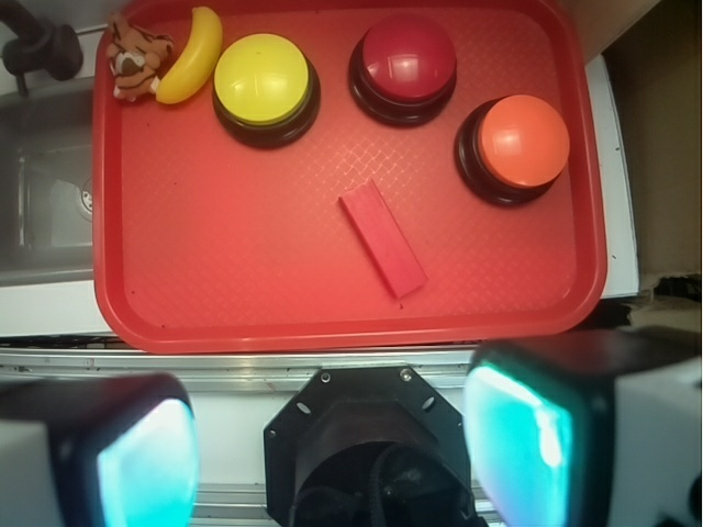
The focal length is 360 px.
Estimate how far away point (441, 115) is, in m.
0.29
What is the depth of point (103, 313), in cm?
27.4
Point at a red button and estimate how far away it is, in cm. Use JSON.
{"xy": [405, 57], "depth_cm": 26.1}
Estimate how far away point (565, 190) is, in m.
0.29
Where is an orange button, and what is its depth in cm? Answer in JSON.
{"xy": [517, 147], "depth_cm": 25.8}
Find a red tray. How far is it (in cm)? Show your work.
Location: (328, 318)
Endpoints: (94, 177), (597, 173)
Span in pixels = sqrt((597 - 94)**2 + (177 - 173)**2) = 503 px
Real span ~ 40.5 cm
Distance from the camera = focal length * real span / span in pixels = 360 * 40.5 / 503 = 29.0 cm
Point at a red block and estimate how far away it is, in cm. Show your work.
Location: (382, 239)
Endpoints: (354, 189), (412, 292)
Span in pixels = sqrt((412 - 354)**2 + (292 - 189)**2) = 118 px
Real span ~ 9.1 cm
Distance from the camera = focal length * real span / span in pixels = 360 * 9.1 / 118 = 27.8 cm
